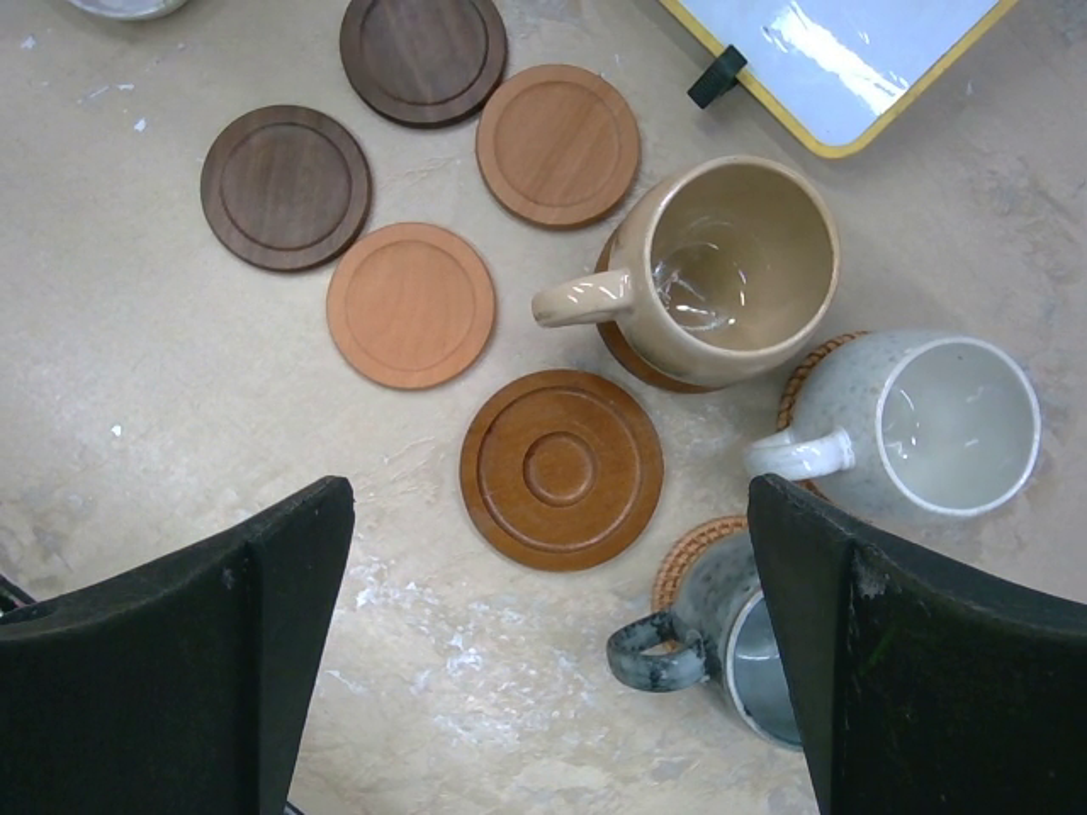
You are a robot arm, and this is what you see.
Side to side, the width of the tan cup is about 102 mm.
